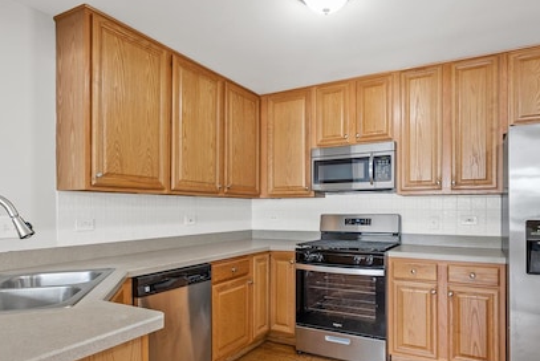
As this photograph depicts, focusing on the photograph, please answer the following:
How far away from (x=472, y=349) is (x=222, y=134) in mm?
2512

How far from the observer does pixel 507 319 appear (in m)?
2.22

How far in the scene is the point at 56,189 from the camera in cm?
226

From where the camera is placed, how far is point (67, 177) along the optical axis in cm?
220

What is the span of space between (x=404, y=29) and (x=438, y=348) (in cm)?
220

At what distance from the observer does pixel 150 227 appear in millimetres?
2866

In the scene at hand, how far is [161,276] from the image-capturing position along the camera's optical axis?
2.12 m

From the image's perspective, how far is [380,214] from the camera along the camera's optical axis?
3284mm

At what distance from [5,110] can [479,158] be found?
3.07m

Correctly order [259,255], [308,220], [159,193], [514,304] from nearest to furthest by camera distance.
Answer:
[514,304] → [159,193] → [259,255] → [308,220]

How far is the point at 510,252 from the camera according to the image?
209 cm

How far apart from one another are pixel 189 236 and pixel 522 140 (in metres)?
2.54

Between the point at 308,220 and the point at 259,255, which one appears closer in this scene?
the point at 259,255

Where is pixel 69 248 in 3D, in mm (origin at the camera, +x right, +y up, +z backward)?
(-1236, -432, -2284)

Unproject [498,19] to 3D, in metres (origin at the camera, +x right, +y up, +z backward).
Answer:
(1.39, 0.97, -2.22)

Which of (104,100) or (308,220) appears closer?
(104,100)

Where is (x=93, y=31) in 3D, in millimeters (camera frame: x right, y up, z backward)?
(-1008, 847, -2202)

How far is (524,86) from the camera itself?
257cm

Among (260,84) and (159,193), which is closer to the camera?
(159,193)

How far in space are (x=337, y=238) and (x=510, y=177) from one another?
164cm

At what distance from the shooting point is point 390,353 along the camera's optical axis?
2620 millimetres

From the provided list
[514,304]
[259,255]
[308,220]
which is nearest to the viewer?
[514,304]

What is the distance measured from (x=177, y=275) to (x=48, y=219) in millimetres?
824
